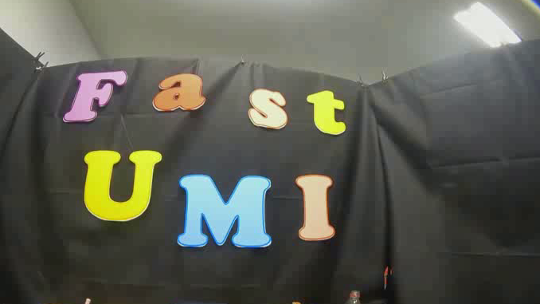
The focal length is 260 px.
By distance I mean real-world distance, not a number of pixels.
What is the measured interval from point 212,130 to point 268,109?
0.888 ft

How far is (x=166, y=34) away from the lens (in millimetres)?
1579

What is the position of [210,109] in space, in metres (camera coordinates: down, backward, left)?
(-0.208, -1.039, 0.239)

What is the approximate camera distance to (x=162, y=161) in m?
0.906

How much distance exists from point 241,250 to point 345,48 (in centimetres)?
166.4

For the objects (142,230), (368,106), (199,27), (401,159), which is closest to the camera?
(142,230)

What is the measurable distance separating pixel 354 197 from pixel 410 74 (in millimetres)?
754

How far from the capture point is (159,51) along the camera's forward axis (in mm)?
1590

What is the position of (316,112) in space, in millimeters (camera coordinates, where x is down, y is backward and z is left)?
(-212, -1160, -213)

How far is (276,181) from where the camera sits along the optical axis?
3.280 ft

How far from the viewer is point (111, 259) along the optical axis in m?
0.716

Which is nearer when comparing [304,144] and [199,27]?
[304,144]

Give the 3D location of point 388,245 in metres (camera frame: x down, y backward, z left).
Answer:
(0.410, -0.913, -0.501)

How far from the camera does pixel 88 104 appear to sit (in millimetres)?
904

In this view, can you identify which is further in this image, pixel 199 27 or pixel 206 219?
pixel 199 27

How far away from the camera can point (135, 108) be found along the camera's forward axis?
955mm

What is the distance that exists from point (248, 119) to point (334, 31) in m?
1.206

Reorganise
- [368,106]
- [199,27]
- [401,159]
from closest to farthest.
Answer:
[401,159]
[368,106]
[199,27]

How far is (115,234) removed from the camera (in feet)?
2.478

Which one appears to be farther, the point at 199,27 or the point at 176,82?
the point at 199,27

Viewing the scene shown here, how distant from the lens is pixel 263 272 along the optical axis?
2.806 ft

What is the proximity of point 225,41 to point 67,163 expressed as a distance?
128.9 cm

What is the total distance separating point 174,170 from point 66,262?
609 mm
